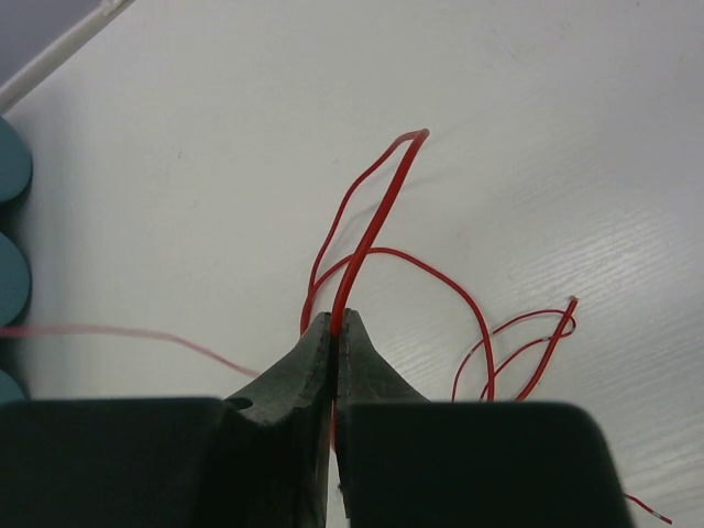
Which sits closer to the camera, point (x=52, y=152) or point (x=242, y=282), in this frame?
Pretty sure it's point (x=242, y=282).
Any idea how far point (x=189, y=200) is from point (x=242, y=282)?
Approximately 8.7 centimeters.
In this picture, how far from the camera is point (x=644, y=450)?
The depth is 20.1 centimeters.
How far is point (x=437, y=290) from me, looking through this camera?
Estimated at 25.3 centimeters.
What's the depth of point (x=189, y=200) in this frame?
Roughly 34.0 centimeters from the viewpoint.
From the camera, how far is point (x=237, y=294)?
That's 30.5 centimeters.
Estimate the true distance between point (x=437, y=290) and point (x=52, y=152).
Looks like 40.4 centimeters.
